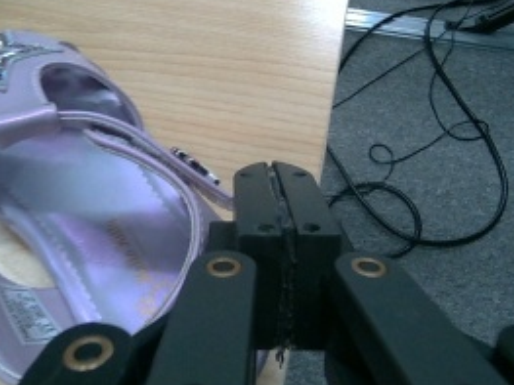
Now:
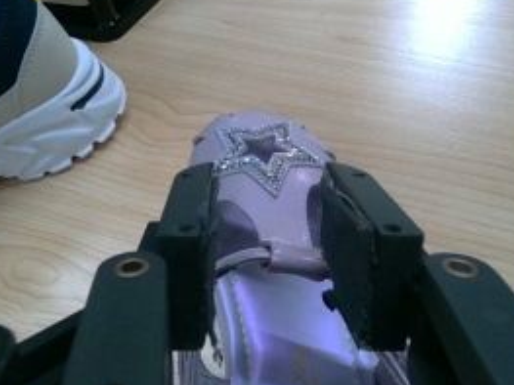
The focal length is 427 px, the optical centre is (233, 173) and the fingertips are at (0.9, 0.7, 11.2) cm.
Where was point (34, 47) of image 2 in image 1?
out of view
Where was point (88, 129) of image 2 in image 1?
out of view
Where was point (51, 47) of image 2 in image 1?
out of view
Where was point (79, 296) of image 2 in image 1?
out of view
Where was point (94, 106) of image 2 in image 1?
out of view
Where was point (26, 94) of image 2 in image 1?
out of view
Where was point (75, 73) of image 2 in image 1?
out of view
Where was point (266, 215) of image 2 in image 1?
[0, 109]
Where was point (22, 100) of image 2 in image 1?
out of view
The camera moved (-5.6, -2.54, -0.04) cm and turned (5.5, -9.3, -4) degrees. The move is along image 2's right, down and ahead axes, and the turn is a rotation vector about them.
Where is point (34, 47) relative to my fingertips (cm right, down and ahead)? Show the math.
Match in image 1: out of view, so can't triangulate
Depth by eye ≈ 20.6 cm
Right of the camera = (x - centre x) · depth / focal length = (34 - 233) · 20.6 / 427 = -9.6 cm
Down from the camera = (y - centre y) · depth / focal length = (47 - 173) · 20.6 / 427 = -6.1 cm
Offset = (right, down, depth) - fingertips = (-9.6, -6.1, 20.6) - (0.9, 0.7, 11.2) = (-10.5, -6.8, 9.4) cm
Between the fingers? no
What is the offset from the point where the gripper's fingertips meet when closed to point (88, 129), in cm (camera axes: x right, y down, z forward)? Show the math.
Match in image 1: out of view, so can't triangulate
Depth by eye ≈ 23.6 cm
Right of the camera = (x - centre x) · depth / focal length = (88 - 233) · 23.6 / 427 = -8.0 cm
Down from the camera = (y - centre y) · depth / focal length = (129 - 173) · 23.6 / 427 = -2.4 cm
Offset = (right, down, depth) - fingertips = (-8.0, -2.4, 23.6) - (0.9, 0.7, 11.2) = (-8.9, -3.1, 12.4) cm
Between the fingers? no
